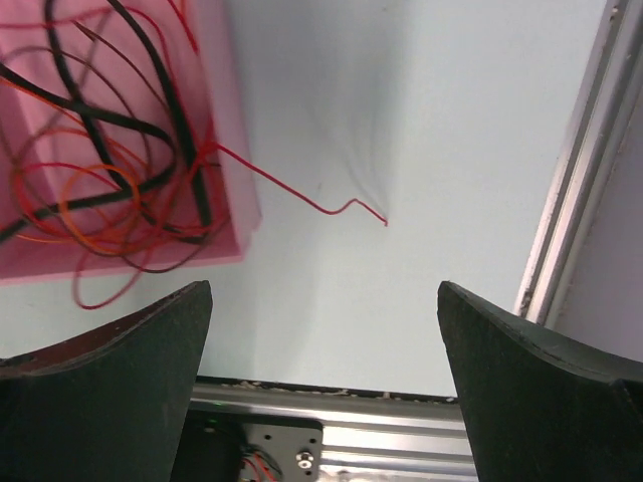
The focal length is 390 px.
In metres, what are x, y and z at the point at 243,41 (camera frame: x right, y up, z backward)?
(-0.054, 0.126, -0.254)

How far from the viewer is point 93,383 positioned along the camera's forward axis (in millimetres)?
74

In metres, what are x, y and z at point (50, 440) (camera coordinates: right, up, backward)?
(-0.046, -0.034, -0.064)

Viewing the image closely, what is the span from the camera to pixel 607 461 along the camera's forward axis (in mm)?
62

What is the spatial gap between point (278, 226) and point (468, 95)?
162 mm

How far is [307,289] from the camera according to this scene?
314mm

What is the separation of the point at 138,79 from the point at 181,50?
0.035m

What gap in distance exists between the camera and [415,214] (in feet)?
0.967

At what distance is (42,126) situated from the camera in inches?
10.53

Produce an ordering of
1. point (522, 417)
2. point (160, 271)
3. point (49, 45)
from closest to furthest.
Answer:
1. point (522, 417)
2. point (160, 271)
3. point (49, 45)

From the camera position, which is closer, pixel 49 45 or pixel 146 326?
pixel 146 326

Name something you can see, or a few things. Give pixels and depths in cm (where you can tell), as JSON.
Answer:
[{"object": "metal frame post", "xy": [583, 171], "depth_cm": 30.1}, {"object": "cables", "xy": [111, 181]}, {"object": "tray", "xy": [235, 147], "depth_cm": 23.6}, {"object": "metal rail", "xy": [402, 432], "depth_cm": 35.7}]

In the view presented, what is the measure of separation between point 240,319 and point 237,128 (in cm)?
15.7

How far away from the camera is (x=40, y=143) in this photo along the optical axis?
270 mm

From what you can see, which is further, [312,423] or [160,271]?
[312,423]

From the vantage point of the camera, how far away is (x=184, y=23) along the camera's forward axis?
24.6cm

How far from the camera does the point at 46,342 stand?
32.8cm

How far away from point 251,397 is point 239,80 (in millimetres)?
262
